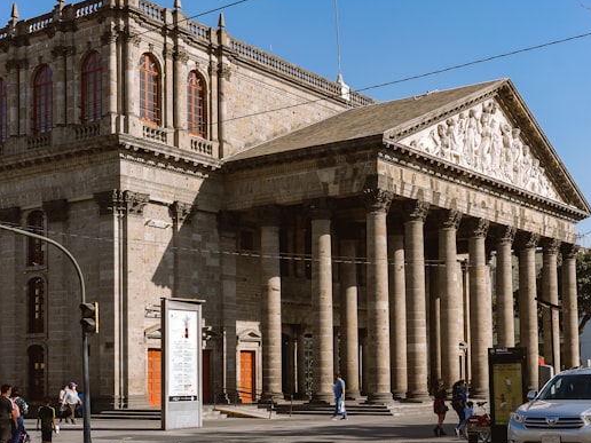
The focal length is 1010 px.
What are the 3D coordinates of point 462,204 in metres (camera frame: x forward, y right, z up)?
(44.74, 7.46, 0.77)

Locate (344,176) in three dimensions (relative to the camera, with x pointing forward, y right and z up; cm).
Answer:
(3964, 192, 176)

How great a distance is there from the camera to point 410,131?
1595 inches

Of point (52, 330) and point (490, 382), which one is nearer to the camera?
point (490, 382)

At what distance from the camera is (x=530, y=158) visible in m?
51.2

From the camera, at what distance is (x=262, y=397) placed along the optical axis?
41056 mm

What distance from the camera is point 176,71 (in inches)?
1675

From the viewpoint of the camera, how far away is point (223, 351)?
42799mm

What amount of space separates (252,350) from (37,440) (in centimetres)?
1561

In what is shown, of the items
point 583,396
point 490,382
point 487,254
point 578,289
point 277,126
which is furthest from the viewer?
point 578,289

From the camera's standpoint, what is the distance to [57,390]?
1608 inches

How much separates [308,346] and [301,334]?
1.03 meters

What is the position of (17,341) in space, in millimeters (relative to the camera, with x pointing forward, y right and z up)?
(42634, -11580, -5022)

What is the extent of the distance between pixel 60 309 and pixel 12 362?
343 centimetres

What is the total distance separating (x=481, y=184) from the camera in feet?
152

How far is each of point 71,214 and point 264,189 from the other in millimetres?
7900

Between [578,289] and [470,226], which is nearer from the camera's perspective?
[470,226]

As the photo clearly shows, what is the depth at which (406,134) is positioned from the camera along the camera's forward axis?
40203 mm

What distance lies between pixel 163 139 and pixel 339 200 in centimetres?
785

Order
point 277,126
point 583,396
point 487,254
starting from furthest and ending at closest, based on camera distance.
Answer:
point 487,254, point 277,126, point 583,396

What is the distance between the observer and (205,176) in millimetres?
43152

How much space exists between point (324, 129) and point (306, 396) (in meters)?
12.7

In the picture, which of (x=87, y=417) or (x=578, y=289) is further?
(x=578, y=289)
